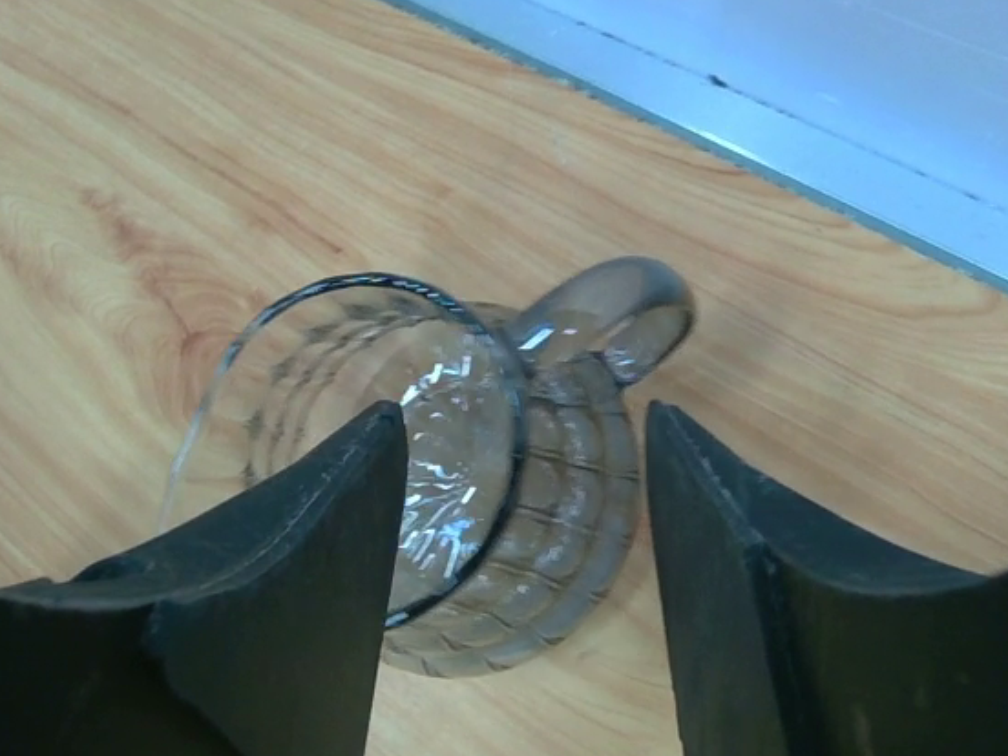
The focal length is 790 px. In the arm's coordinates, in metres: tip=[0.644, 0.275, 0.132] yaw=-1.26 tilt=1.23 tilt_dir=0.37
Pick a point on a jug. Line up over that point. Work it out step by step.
Jug: pixel (504, 378)
Spot straight below the gripper: (570, 497)
Error right in the image ≈ -0.003 m
Error up in the image ≈ 0.016 m
Image right, in the arm's axes = (cos(yaw), sin(yaw)) = (cos(-1.26), sin(-1.26)) = (0.306, -0.952)
Image up, in the arm's axes = (-sin(yaw), cos(yaw)) = (0.952, 0.306)
Move = error right × image right + error up × image up = -0.003 × (0.306, -0.952) + 0.016 × (0.952, 0.306) = (0.014, 0.008) m
Target = tip + move = (0.644, 0.275) + (0.014, 0.008) = (0.658, 0.283) m
Distance to move = √(0.014² + 0.008²) = 0.016 m
Lined up before moving (within 0.02 m)? 0.016 < 0.02, so yes
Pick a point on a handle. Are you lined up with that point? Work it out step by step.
Handle: pixel (618, 315)
Spot straight below the gripper: (570, 497)
Error right in the image ≈ 0.022 m
Error up in the image ≈ 0.031 m
Image right, in the arm's axes = (cos(yaw), sin(yaw)) = (cos(-1.26), sin(-1.26)) = (0.306, -0.952)
Image up, in the arm's axes = (-sin(yaw), cos(yaw)) = (0.952, 0.306)
Move = error right × image right + error up × image up = 0.022 × (0.306, -0.952) + 0.031 × (0.952, 0.306) = (0.036, -0.011) m
Target = tip + move = (0.644, 0.275) + (0.036, -0.011) = (0.680, 0.264) m
Distance to move = √(0.036² + (-0.011)²) = 0.038 m
Lined up (within 0.02 m)? 0.038 ≥ 0.02, so no
